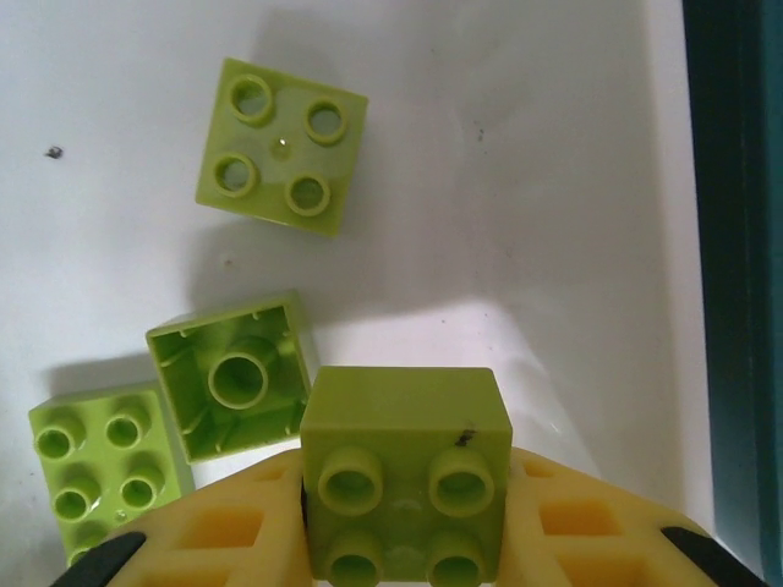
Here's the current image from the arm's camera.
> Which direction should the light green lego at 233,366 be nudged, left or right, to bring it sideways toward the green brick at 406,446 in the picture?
right
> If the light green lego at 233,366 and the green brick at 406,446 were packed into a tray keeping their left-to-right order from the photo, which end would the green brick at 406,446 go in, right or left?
right
